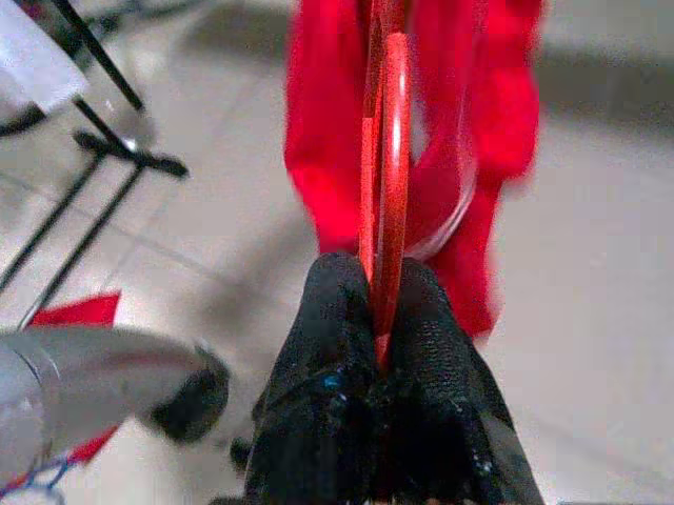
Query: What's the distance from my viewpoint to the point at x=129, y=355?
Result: approx. 14.1in
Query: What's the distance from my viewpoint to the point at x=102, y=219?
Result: approx. 40.3in
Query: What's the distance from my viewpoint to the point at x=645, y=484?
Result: approx. 23.9in
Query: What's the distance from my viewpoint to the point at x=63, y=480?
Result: approx. 30.7in
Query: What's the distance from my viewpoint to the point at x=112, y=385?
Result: approx. 13.0in
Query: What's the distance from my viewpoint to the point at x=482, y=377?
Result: approx. 2.5in
